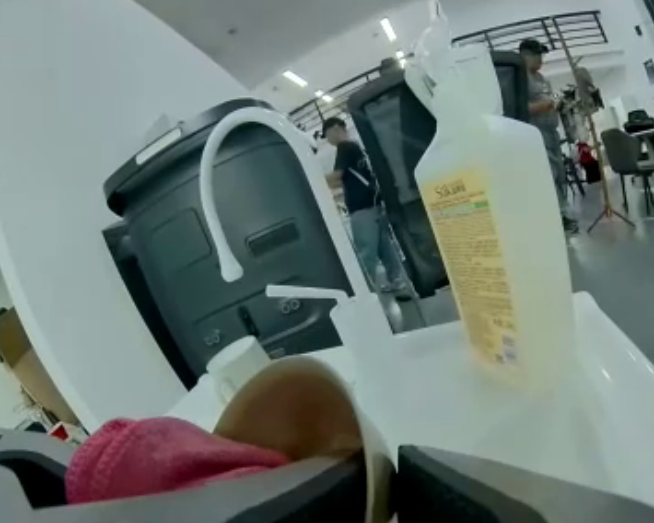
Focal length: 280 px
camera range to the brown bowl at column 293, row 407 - 129 millimeters
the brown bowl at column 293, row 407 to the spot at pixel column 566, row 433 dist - 202 millimeters
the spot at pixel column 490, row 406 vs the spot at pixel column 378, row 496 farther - the spot at pixel column 490, row 406
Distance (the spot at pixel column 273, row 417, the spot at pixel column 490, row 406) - 198 millimeters
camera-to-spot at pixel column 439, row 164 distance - 200 millimeters
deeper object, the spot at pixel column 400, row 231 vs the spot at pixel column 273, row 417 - the spot at pixel column 400, row 231
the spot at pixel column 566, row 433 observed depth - 134 millimeters
